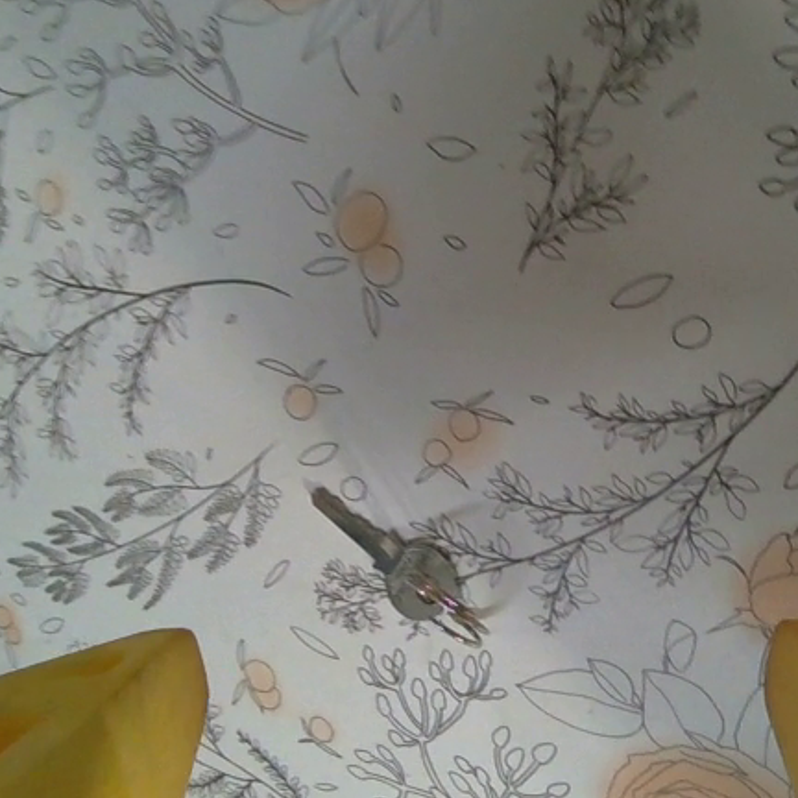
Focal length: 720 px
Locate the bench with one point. The camera can't see the bench from here.
